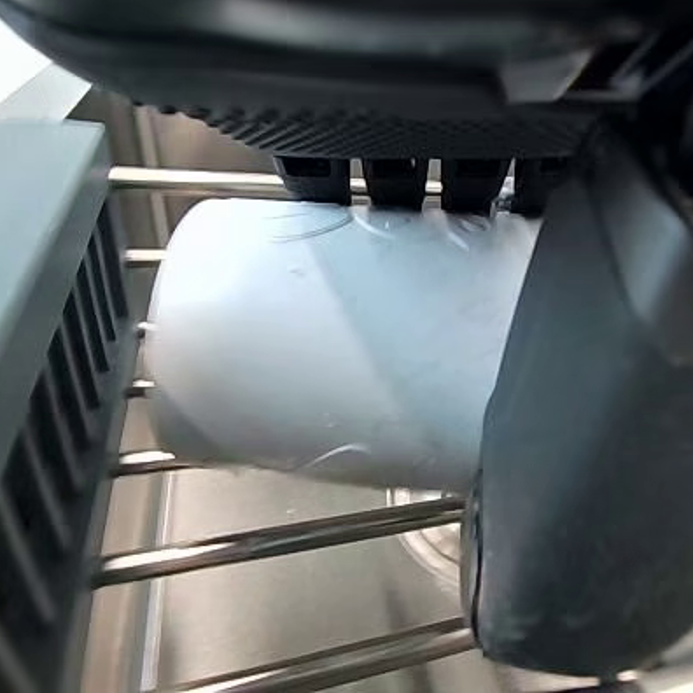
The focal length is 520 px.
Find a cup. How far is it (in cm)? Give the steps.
Position in the image: (314, 342)
Edges: (323, 480), (348, 219)
Size in pixels = sqrt((348 - 323)^2 + (480 - 219)^2) = 262 px
Actual size: about 5.0 cm
Depth = focal length * actual size / size in pixels = 520 * 5.0 / 262 = 9.9 cm
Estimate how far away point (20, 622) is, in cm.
7.2
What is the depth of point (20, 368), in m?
0.084
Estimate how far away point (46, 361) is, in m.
0.091
